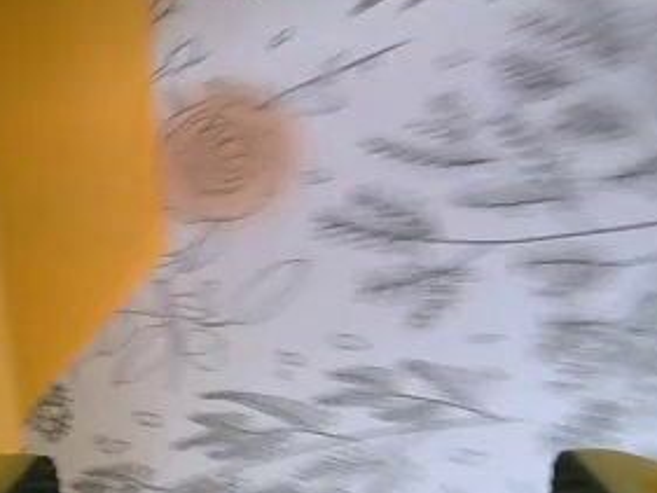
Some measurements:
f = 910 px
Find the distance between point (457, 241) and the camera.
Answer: Roughly 19.7 cm.
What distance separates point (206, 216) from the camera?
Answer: Roughly 19.5 cm.
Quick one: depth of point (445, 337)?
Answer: Roughly 20.2 cm.
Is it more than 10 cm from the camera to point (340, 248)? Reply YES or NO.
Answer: YES.
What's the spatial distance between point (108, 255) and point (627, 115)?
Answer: Roughly 11.4 cm.
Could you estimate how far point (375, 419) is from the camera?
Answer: Roughly 20.6 cm.
